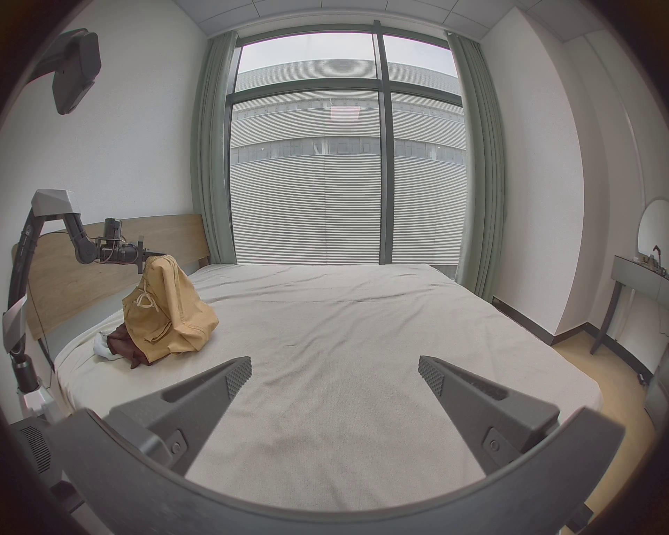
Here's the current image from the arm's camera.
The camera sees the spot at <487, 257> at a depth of 1.31 meters.
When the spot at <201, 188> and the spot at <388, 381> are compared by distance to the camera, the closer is the spot at <388, 381>.
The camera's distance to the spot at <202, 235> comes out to 1.39 meters.
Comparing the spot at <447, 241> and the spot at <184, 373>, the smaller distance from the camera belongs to the spot at <184, 373>.
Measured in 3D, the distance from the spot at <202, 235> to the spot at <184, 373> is 1.40 meters.
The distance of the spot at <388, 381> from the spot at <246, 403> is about 0.34 meters.
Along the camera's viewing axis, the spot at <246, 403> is 0.33 meters out.
